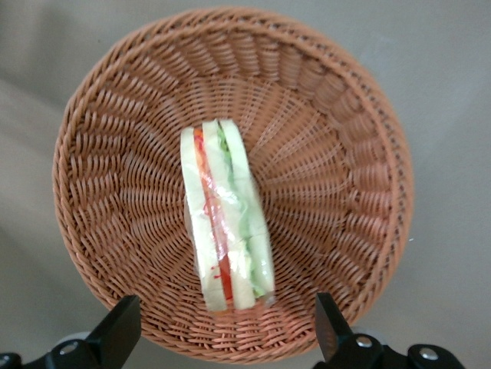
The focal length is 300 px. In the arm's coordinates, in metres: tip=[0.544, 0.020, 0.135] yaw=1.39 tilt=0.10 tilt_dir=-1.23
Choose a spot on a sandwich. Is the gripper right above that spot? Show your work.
Sandwich: at (229, 230)
Where the gripper would land: (231, 265)
Offset right in the picture: about -0.003 m
Offset up in the picture: about 0.017 m
Picture right, in the arm's axes = (cos(yaw), sin(yaw)) = (cos(1.39), sin(1.39)) = (0.180, 0.984)
Picture up, in the arm's axes = (-sin(yaw), cos(yaw)) = (-0.984, 0.180)
Move = offset right * picture right + offset up * picture up = -0.003 * (0.180, 0.984) + 0.017 * (-0.984, 0.180) = (-0.017, 0.000) m
Goal = tip + move = (0.544, 0.020) + (-0.017, 0.000) = (0.527, 0.020) m
Length of the move = sqrt((-0.017)^2 + 0.000^2) = 0.017 m
Lined up (within 0.02 m)? 0.017 < 0.02, so yes
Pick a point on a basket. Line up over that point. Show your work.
Basket: at (327, 151)
Where the gripper would land: (231, 265)
Offset right in the picture: about 0.076 m
Offset up in the picture: about 0.060 m
Picture right, in the arm's axes = (cos(yaw), sin(yaw)) = (cos(1.39), sin(1.39)) = (0.180, 0.984)
Picture up, in the arm's axes = (-sin(yaw), cos(yaw)) = (-0.984, 0.180)
Move = offset right * picture right + offset up * picture up = 0.076 * (0.180, 0.984) + 0.060 * (-0.984, 0.180) = (-0.045, 0.086) m
Goal = tip + move = (0.544, 0.020) + (-0.045, 0.086) = (0.499, 0.106) m
Length of the move = sqrt((-0.045)^2 + 0.086^2) = 0.097 m
Lined up before the move (within 0.02 m)? 0.097 >= 0.02, so no
